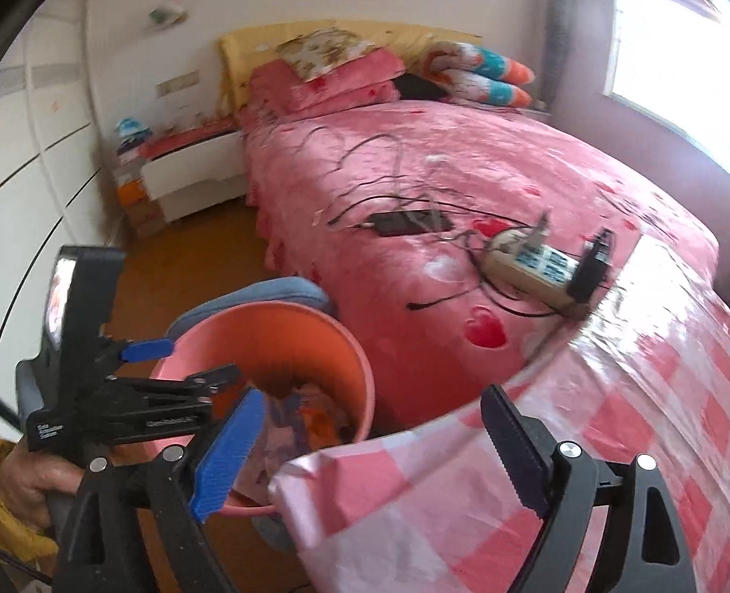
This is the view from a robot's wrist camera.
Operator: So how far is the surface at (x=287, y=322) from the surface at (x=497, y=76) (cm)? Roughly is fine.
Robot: 202
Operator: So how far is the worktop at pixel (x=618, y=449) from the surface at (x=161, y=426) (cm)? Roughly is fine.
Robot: 28
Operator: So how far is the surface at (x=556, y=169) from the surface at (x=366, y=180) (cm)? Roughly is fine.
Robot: 62
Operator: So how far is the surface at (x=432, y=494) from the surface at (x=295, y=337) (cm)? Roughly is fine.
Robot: 23
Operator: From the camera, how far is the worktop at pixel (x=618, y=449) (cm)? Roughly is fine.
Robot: 12
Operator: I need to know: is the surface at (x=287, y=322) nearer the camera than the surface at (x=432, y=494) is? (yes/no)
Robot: No.
